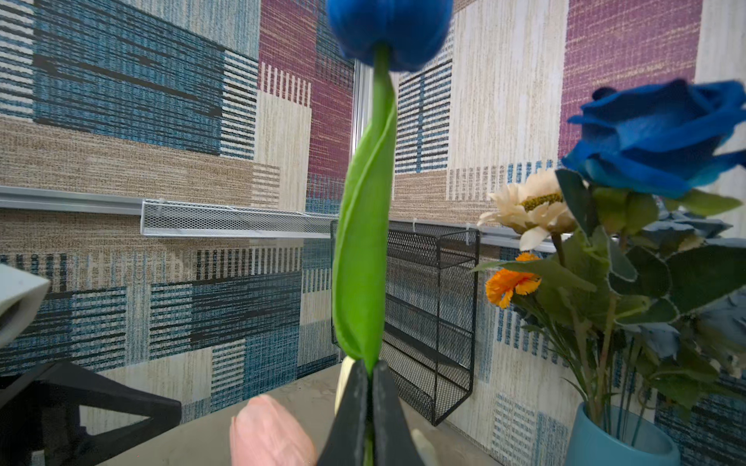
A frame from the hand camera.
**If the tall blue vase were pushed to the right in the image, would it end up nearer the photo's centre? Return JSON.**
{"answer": "no"}

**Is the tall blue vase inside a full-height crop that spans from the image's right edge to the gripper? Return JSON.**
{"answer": "yes"}

